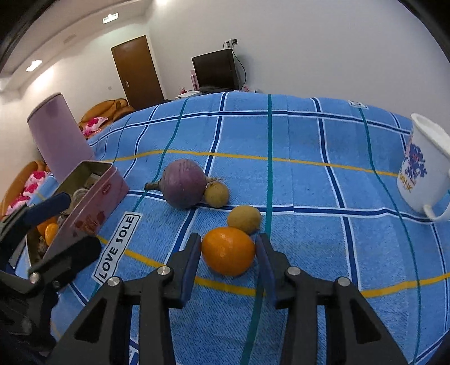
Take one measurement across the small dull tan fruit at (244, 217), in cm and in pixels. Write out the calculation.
Actual span ≈ 2.7 cm
Edges: (230, 212), (260, 224)
Span in the image = √((260 - 230)² + (224 - 212)²) = 32 px
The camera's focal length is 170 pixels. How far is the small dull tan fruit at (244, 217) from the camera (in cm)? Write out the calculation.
Depth = focal length · actual span / span in the image = 170 · 2.7 / 32 = 14.3 cm
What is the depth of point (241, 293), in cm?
11.1
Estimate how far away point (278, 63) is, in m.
1.034
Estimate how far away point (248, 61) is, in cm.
123.5
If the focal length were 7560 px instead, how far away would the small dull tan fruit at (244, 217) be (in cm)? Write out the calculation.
Depth = focal length · actual span / span in the image = 7560 · 2.7 / 32 = 637.9 cm
